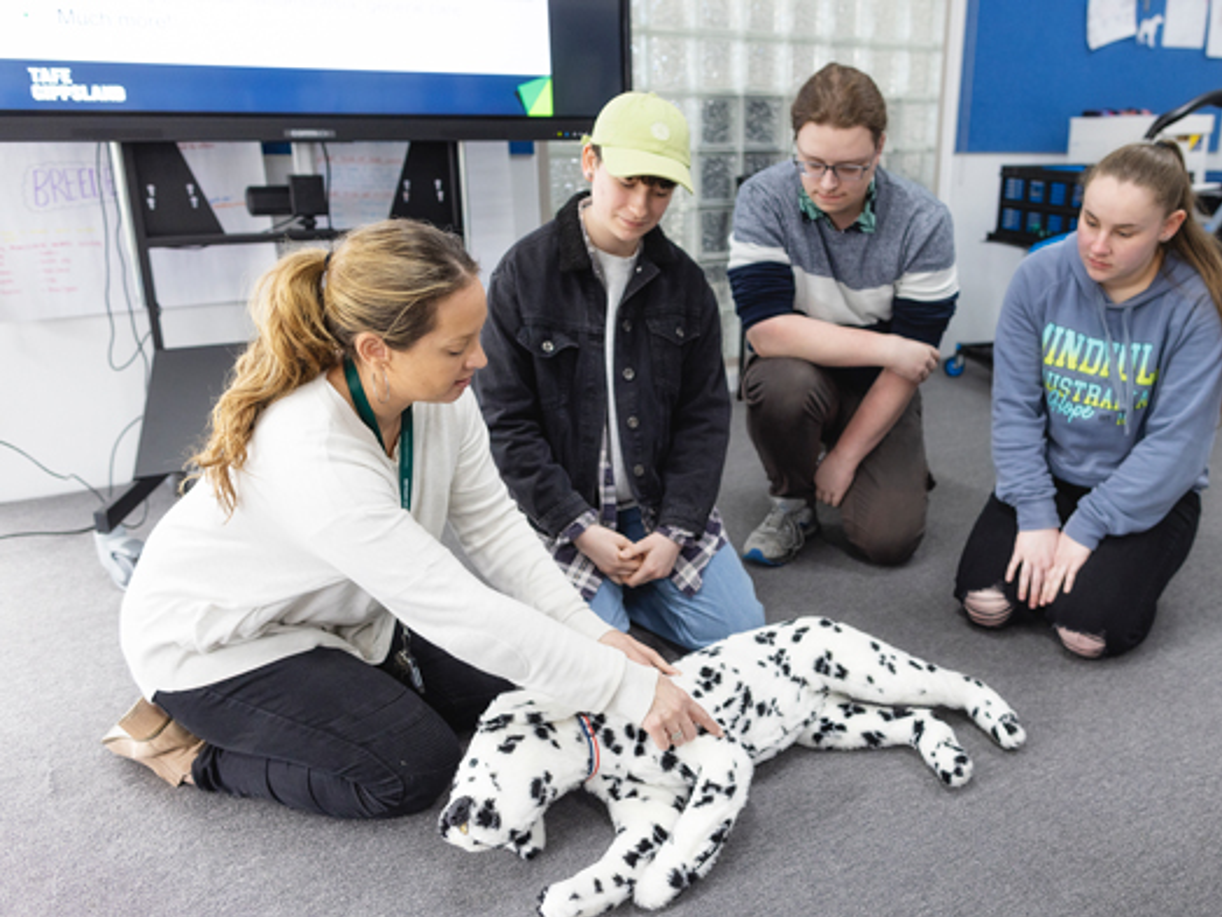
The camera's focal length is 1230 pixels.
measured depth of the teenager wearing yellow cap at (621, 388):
214 cm.
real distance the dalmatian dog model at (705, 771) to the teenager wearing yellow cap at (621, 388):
73 cm.
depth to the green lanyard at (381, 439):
169 cm.
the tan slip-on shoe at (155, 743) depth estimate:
185 cm.
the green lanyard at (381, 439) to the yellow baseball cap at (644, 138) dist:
63 cm.
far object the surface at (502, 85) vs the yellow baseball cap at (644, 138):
The surface at (502, 85).
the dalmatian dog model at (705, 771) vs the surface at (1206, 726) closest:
The dalmatian dog model at (705, 771).
